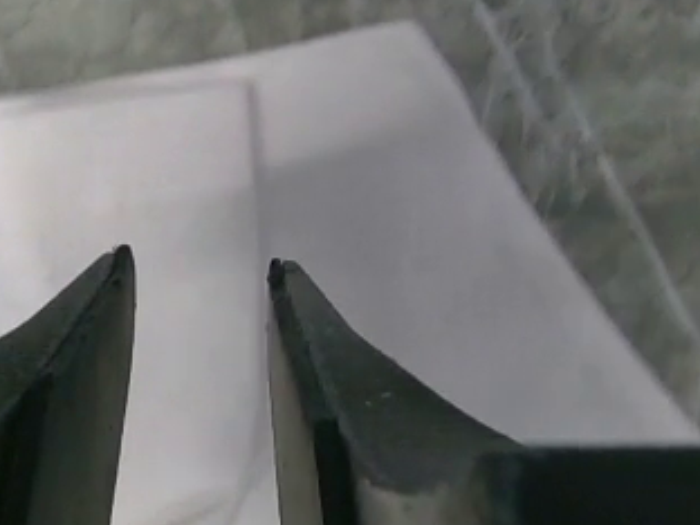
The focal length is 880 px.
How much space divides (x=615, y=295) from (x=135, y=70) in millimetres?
120

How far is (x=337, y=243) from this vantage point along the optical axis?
0.659 ft

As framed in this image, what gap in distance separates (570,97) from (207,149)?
0.08 m

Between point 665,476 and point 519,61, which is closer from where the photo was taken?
point 665,476

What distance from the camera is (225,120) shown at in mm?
193

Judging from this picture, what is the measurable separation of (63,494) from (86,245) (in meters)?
0.11

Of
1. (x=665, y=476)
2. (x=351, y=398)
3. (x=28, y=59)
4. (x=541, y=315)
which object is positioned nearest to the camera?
(x=665, y=476)

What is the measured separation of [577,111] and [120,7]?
0.10 metres

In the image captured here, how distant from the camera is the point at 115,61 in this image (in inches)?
7.47

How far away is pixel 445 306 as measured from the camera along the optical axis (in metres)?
0.21

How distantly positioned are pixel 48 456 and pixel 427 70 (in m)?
0.14

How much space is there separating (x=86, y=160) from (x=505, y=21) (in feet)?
0.32

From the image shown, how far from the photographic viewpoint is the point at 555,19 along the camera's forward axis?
198 millimetres

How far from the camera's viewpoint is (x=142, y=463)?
0.20 m

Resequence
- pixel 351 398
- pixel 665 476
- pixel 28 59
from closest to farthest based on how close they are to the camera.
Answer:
pixel 665 476
pixel 351 398
pixel 28 59

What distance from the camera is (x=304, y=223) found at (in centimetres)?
20.0

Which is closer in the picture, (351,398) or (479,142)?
(351,398)

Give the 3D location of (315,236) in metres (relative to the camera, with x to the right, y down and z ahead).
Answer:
(-0.008, -0.006, 0.200)

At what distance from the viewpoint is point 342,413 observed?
84 mm

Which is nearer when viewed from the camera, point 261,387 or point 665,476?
point 665,476

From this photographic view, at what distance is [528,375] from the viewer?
21.0 cm

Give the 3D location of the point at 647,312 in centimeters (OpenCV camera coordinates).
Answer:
(6.6, 1.1, 21.0)

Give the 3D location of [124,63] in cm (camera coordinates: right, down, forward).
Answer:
(-5.0, -4.4, 19.0)
